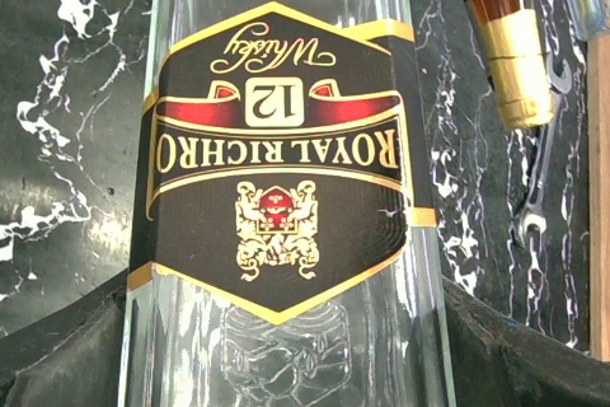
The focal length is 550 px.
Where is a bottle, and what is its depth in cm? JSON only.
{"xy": [287, 394], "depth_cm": 9.6}
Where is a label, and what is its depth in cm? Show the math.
Location: (284, 183)
Opposite edges: (142, 151), (428, 175)
Size in pixels = √((428 - 142)² + (175 - 151)²) = 287 px
Real size ≈ 5.8 cm
Distance from the camera = focal length · real size / size in pixels = 550 · 5.8 / 287 = 11.1 cm
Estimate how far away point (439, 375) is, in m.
0.101
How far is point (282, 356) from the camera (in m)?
0.098
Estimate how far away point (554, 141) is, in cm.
57.3
